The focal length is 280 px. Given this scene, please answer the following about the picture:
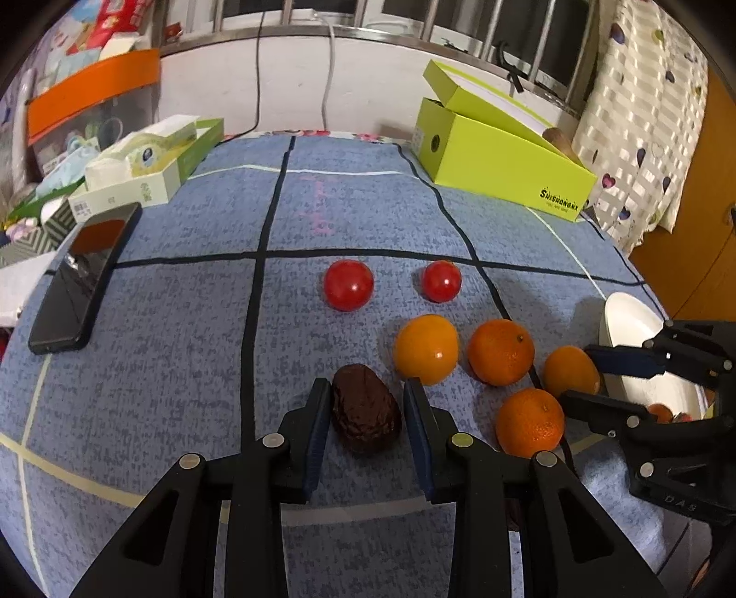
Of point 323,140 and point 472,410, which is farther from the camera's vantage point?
point 323,140

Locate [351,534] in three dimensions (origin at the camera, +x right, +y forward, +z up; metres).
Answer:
(-0.006, 0.086, -0.087)

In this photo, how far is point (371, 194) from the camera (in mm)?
258

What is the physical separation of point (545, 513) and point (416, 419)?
54 mm

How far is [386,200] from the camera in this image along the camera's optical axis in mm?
255

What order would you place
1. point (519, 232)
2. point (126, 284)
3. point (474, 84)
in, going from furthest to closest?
point (474, 84) → point (519, 232) → point (126, 284)

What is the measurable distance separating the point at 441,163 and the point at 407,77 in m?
0.322

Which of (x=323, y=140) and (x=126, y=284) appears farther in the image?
(x=323, y=140)

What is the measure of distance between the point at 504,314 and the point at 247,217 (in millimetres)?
210

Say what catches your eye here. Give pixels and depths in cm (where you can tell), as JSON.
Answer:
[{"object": "lime-green shoebox", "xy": [497, 156], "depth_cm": 28.4}, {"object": "date", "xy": [365, 420], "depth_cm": 10.2}, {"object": "black phone", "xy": [82, 280]}, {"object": "blue grid-patterned cloth", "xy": [183, 322], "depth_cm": 13.6}, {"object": "tissue box", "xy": [152, 156], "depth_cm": 20.4}]

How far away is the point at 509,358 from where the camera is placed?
12.6cm

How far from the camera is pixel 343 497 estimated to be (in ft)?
0.315

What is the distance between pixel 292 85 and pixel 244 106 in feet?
0.342

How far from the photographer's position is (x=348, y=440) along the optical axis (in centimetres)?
10.3

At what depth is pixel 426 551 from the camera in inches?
3.30

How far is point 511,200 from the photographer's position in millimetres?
333

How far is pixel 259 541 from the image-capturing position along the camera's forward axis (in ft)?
0.136

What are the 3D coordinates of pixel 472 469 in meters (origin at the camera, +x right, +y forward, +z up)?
(0.028, 0.064, -0.042)
